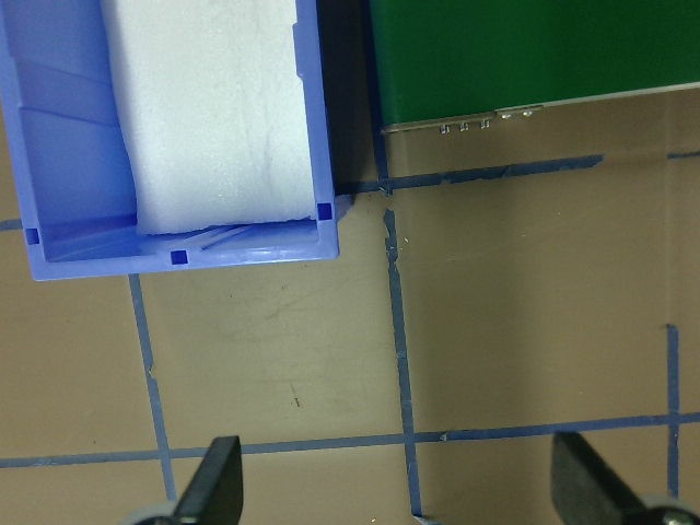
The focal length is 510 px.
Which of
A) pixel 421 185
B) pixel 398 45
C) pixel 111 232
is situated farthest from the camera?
pixel 421 185

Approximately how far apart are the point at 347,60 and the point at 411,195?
12.5 cm

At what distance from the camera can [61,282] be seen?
476 millimetres

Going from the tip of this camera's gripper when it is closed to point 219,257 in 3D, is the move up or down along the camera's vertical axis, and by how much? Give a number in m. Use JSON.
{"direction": "up", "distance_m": 0.062}

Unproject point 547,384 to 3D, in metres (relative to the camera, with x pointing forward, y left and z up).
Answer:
(0.463, -0.178, -0.110)

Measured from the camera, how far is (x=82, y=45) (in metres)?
0.38

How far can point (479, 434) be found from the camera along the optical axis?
476mm

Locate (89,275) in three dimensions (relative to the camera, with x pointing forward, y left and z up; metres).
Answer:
(0.327, 0.170, -0.007)

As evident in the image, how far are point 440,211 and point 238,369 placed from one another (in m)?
0.24

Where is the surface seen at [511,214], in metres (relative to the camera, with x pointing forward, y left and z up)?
(0.439, -0.137, 0.043)

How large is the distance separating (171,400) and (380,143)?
0.31m

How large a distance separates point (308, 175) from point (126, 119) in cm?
15.5

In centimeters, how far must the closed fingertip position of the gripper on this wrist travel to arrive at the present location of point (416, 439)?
34.1

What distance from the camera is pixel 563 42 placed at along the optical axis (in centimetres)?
34.8

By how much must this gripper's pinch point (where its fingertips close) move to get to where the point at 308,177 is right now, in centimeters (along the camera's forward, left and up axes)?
(25.1, 4.8, 12.8)

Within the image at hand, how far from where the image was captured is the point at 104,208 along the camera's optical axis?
15.49 inches

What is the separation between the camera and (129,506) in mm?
513

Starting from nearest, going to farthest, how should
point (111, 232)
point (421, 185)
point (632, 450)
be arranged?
point (111, 232) < point (421, 185) < point (632, 450)

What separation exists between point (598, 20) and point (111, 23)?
364 mm

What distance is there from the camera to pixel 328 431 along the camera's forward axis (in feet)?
1.59

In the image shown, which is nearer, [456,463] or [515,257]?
[515,257]

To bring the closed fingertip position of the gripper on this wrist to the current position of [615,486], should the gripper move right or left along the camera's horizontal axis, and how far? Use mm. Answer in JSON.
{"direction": "right", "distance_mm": 46}

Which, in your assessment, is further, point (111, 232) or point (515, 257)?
point (515, 257)

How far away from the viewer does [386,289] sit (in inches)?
18.02

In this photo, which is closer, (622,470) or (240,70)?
(240,70)

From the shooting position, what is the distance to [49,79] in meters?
0.34

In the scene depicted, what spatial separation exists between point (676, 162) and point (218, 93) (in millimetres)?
382
